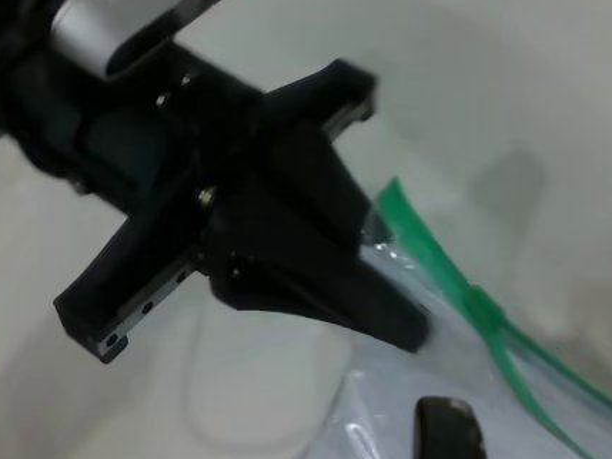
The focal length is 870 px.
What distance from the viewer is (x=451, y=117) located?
417mm

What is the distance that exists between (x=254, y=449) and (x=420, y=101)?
186mm

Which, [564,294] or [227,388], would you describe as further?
[227,388]

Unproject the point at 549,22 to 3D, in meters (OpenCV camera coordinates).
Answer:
(0.114, -0.097, 0.408)

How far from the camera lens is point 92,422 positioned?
0.464 metres

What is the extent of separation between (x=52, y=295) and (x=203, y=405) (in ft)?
0.552

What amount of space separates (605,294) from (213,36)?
1.097 feet

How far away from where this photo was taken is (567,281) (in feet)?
1.121

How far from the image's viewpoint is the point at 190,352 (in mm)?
444

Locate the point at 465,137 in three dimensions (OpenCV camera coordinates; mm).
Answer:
(75, -43, 406)

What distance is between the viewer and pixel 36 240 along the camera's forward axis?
1.913 ft

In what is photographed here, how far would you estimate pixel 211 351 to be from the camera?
1.430 ft

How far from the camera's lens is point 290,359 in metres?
0.403

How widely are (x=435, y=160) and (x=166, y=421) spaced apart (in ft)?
0.605

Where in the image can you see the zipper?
(487, 314)

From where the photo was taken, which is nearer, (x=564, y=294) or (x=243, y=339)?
(x=564, y=294)

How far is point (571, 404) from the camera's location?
31.6 centimetres
